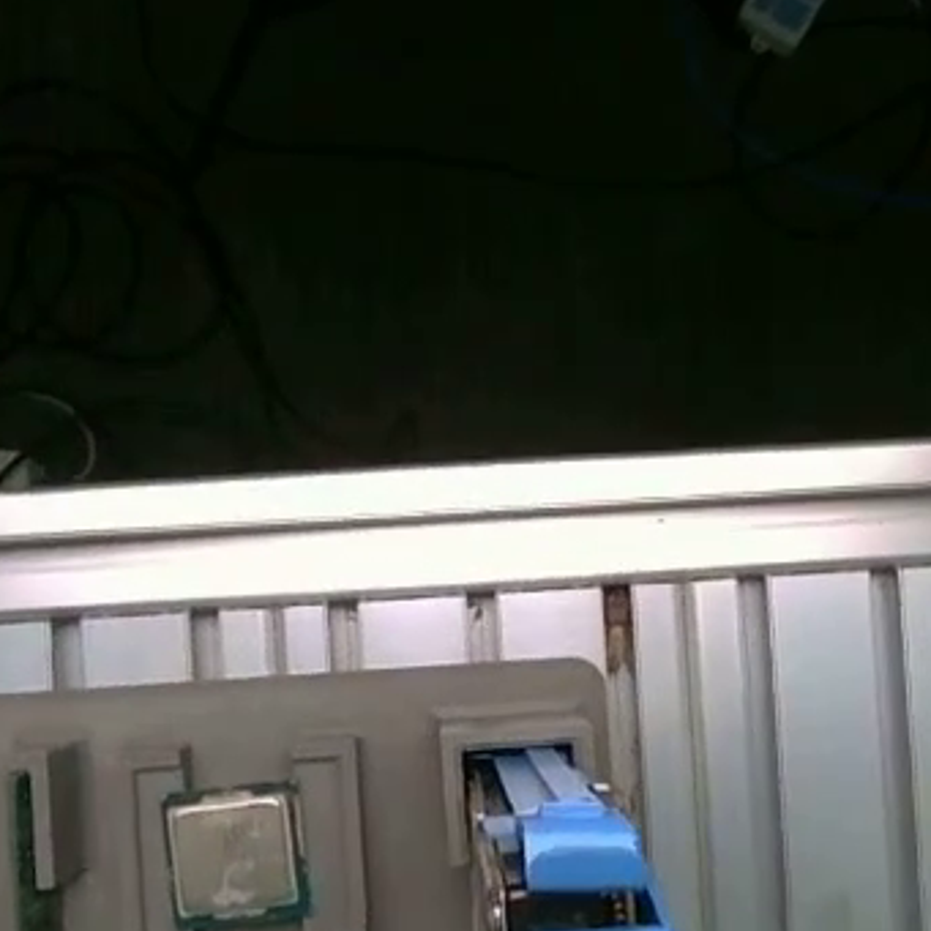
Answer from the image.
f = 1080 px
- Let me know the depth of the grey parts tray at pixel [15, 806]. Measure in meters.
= 0.272
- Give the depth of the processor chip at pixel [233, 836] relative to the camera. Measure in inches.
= 11.3
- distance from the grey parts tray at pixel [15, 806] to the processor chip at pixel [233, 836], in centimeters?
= 5.5
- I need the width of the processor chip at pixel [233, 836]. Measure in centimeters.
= 3.4
